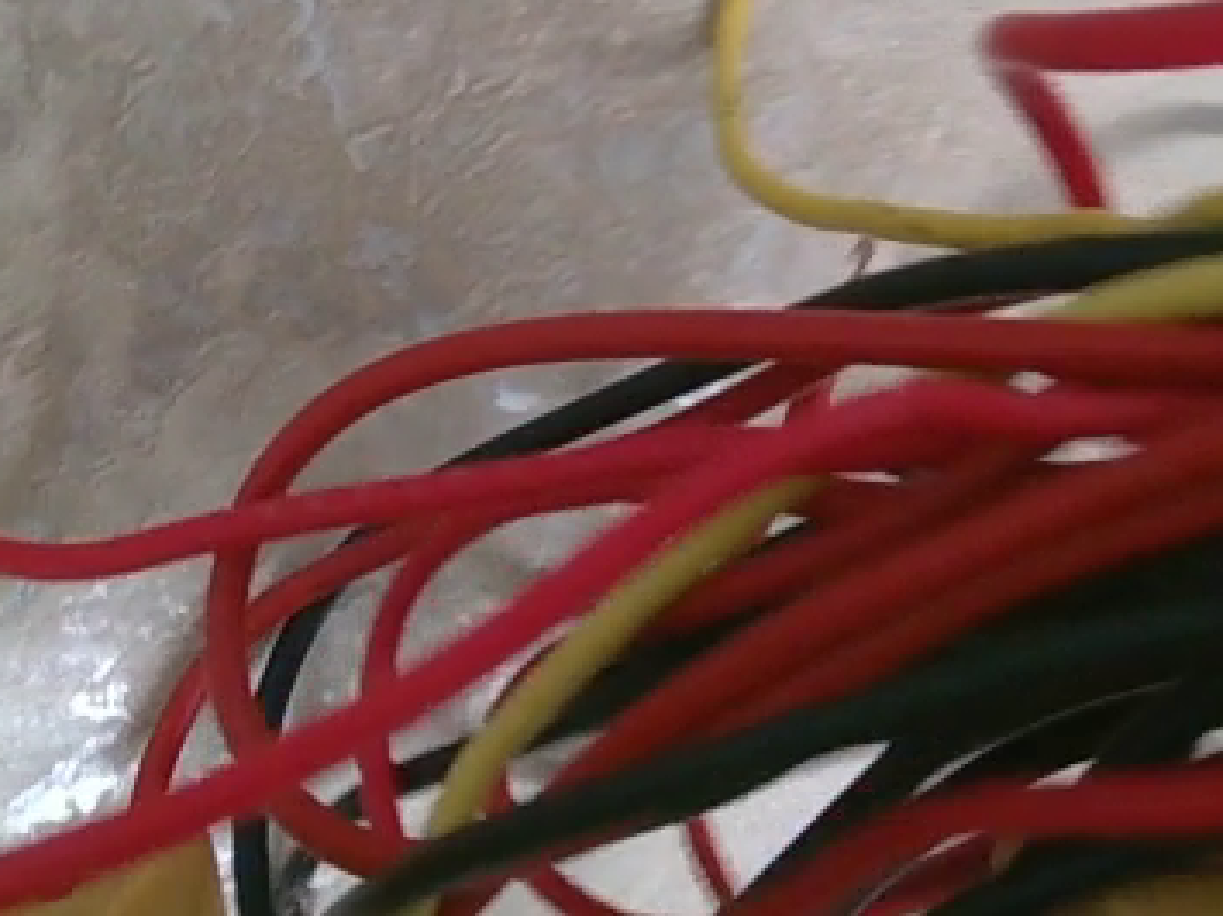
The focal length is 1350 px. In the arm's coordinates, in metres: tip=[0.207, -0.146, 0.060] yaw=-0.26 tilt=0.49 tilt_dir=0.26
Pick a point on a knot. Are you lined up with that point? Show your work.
Knot: pixel (873, 590)
Spot straight below the gripper: (417, 645)
Gap right in the image ≈ 0.005 m
Gap up in the image ≈ 0.027 m
Image right, in the arm's axes = (cos(yaw), sin(yaw)) = (cos(-0.26), sin(-0.26)) = (0.966, -0.257)
Image up, in the arm's axes = (-sin(yaw), cos(yaw)) = (0.257, 0.966)
Move = gap right × image right + gap up × image up = 0.005 × (0.966, -0.257) + 0.027 × (0.257, 0.966) = (0.012, 0.025) m
Goal = tip + move = (0.207, -0.146) + (0.012, 0.025) = (0.219, -0.121) m
Distance to move = √(0.012² + 0.025²) = 0.028 m
Lined up (within 0.02 m)? 0.028 ≥ 0.02, so no
